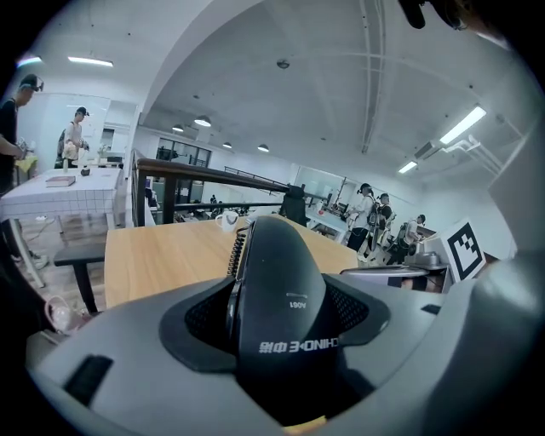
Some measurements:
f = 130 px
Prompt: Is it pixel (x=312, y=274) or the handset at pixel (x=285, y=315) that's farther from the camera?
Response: pixel (x=312, y=274)

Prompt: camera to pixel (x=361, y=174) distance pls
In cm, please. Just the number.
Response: 434.9

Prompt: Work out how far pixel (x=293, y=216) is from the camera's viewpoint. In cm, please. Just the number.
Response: 154.0

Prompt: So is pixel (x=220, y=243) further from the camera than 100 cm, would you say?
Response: Nope.

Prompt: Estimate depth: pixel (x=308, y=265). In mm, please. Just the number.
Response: 100

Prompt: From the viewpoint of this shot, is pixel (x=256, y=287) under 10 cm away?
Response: Yep.

